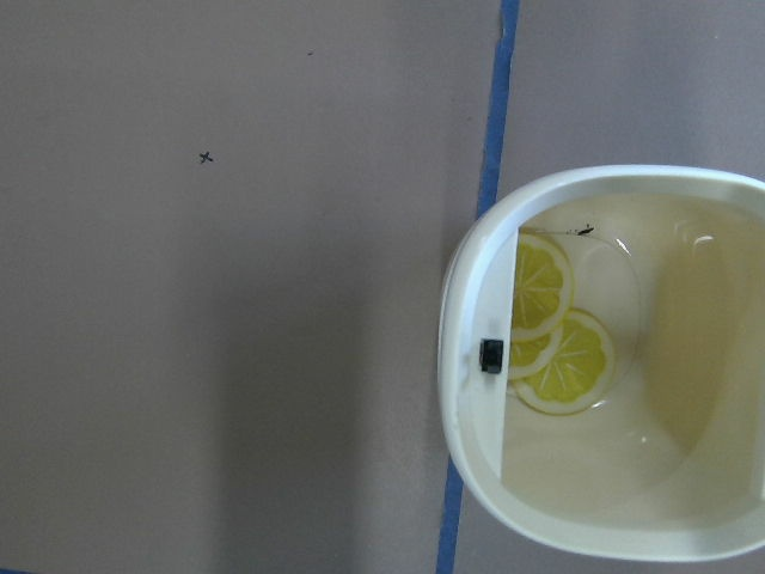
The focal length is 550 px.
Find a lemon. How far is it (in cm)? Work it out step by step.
Position in the image: (543, 293)
Opposite edges: (539, 337), (547, 241)
Size in the image = sqrt((547 - 539)**2 + (337 - 241)**2) = 96 px
Real size ~ 5.5 cm
Depth = focal length * real size / size in the image = 550 * 5.5 / 96 = 31.5 cm
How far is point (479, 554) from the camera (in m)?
0.334
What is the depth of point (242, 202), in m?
0.329
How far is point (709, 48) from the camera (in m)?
0.306
